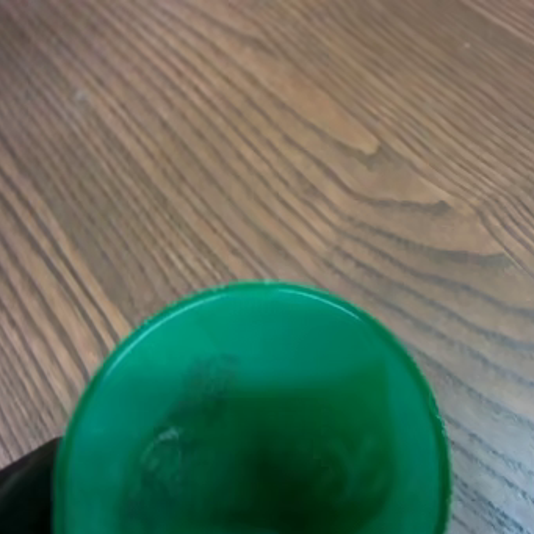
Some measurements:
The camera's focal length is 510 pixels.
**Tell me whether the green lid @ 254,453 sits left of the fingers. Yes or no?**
yes

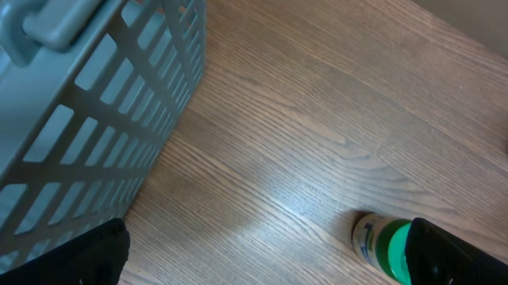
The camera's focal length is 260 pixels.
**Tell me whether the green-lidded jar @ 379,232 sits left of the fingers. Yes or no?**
no

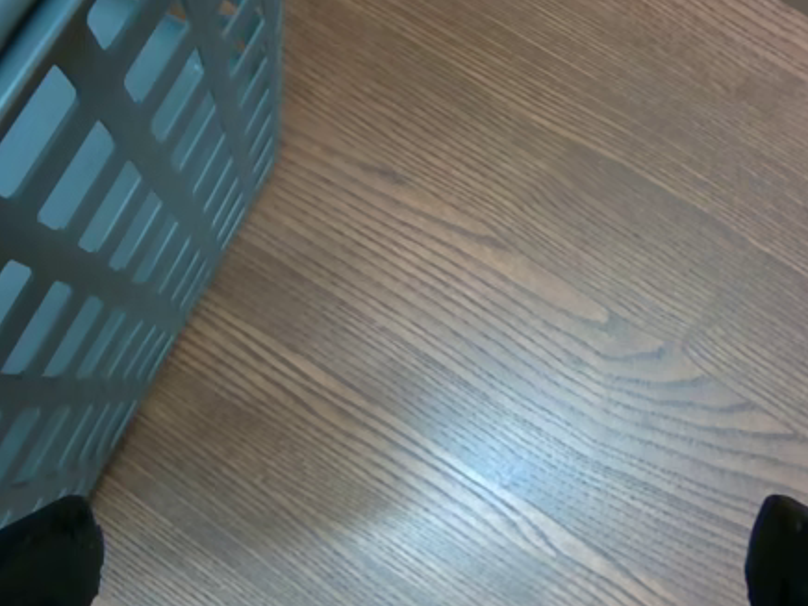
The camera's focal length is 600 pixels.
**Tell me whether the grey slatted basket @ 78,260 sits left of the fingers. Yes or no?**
yes

